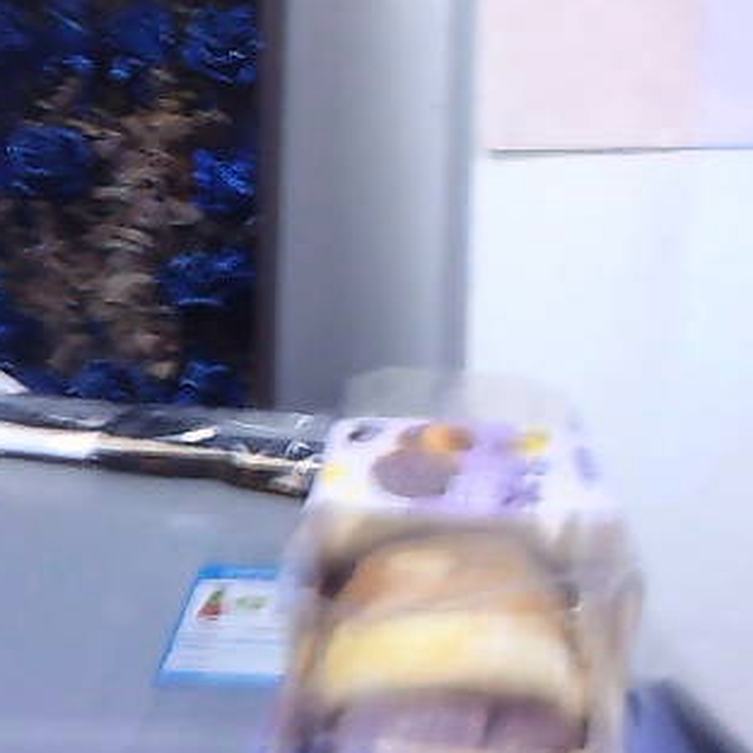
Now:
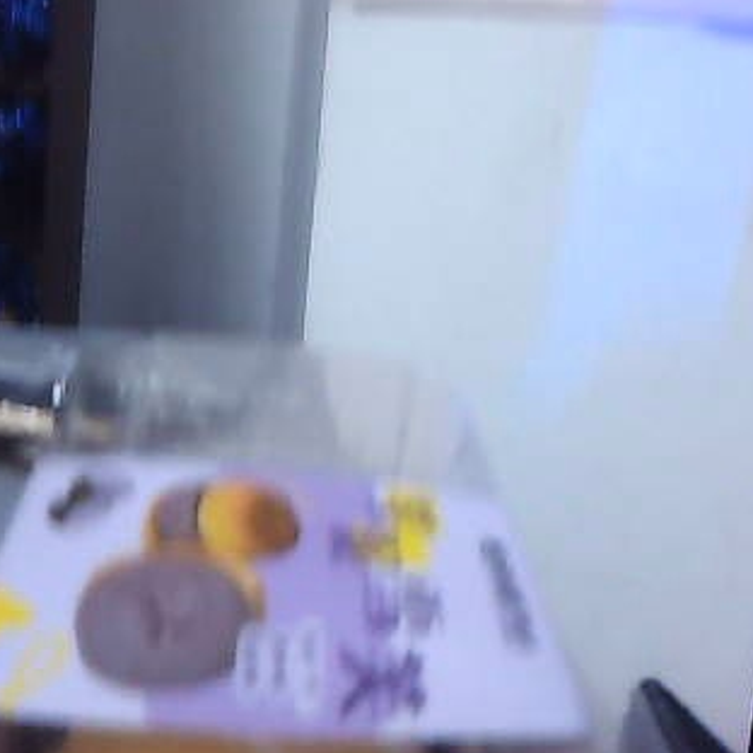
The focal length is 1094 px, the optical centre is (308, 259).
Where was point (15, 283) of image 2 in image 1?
[232, 392]
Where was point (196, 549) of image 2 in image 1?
[426, 447]
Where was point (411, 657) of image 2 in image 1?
[535, 484]
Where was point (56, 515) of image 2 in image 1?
[352, 436]
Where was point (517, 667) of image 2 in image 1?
[586, 491]
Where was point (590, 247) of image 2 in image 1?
[705, 337]
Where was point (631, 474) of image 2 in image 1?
out of view
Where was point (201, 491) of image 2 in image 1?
[423, 427]
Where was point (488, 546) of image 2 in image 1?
[577, 449]
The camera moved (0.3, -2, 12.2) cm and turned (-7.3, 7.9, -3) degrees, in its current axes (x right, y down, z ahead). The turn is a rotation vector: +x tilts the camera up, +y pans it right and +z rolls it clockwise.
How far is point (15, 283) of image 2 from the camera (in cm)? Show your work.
Match in image 1: (232, 392)
Lens distortion: small
Corrected for the turn = (232, 392) rotated by (7.3, -7.9, 3) degrees = (76, 245)
Shift in x = 76 - 15 = 61 px
Pixels from centre = 76 - 308 = -232 px
Depth = (focal length * move right - pixels from centre * move ahead) / shift = (1094 * 0.3 - (-232) * 12.2) / 61 = (328.2 - (-2830.4)) / 61 = 3158.6 / 61 = 51.8 cm
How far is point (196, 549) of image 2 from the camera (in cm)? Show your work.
Match in image 1: (426, 447)
Lens distortion: small
Corrected for the turn = (426, 447) rotated by (7.3, -7.9, 3) degrees = (268, 307)
Shift in y = 307 - 549 = -242 px
Pixels from centre = 307 - 259 = 48 px
Depth = (focal length * move down - pixels from centre * move ahead) / shift = (1094 * (-2) - 48 * 12.2) / (-242) = (-2188 - 585.6) / (-242) = -2773.6 / (-242) = 11.5 cm
